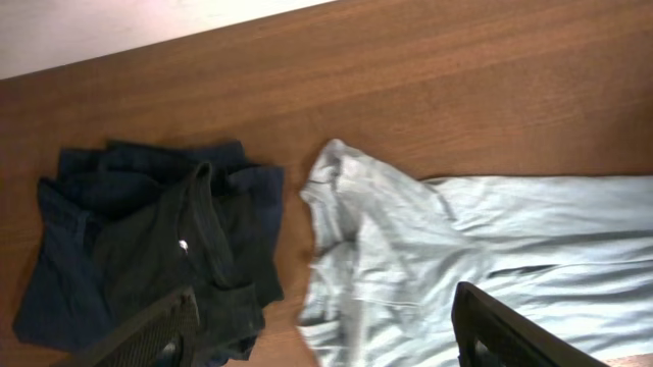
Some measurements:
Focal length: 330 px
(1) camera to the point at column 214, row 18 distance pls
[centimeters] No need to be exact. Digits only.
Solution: 46
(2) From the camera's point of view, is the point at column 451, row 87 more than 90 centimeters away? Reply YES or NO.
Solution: NO
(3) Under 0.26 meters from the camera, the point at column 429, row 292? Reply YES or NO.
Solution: NO
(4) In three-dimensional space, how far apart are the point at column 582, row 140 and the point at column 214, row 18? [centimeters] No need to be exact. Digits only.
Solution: 52
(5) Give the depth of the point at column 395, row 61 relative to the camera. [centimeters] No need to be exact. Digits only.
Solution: 46
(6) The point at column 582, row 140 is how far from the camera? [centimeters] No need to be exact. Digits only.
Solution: 43
